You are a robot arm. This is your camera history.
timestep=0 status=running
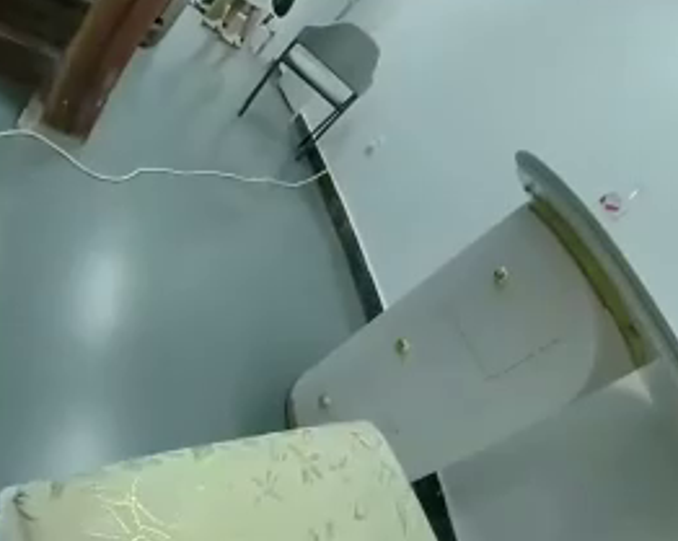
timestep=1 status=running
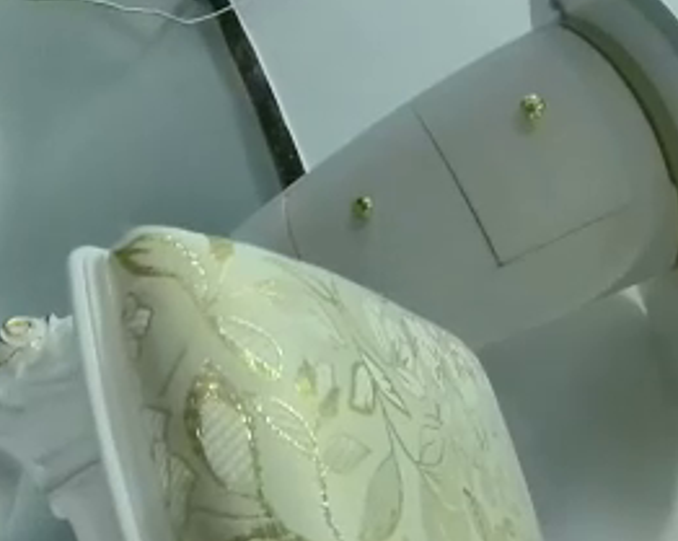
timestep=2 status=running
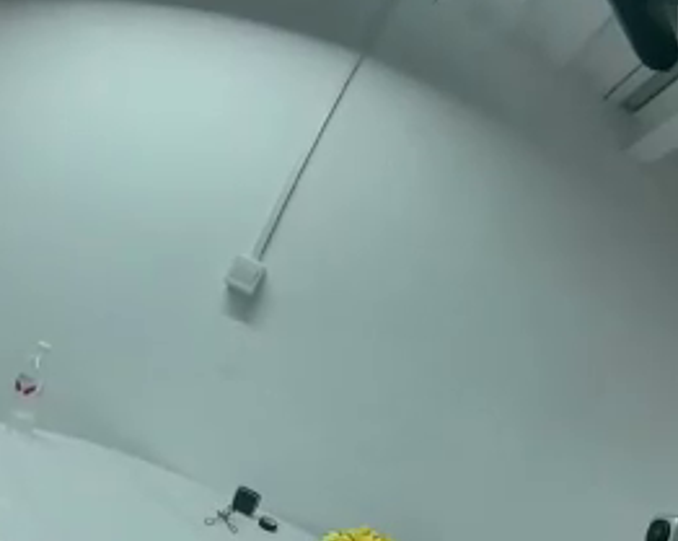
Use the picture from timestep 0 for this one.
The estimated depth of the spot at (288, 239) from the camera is 1.69 m.
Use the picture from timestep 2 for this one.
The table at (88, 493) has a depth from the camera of 0.60 m.
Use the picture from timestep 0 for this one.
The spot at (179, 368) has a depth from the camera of 0.81 m.
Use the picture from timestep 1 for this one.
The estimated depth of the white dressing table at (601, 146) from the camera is 0.41 m.
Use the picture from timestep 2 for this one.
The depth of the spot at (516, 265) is 1.17 m.
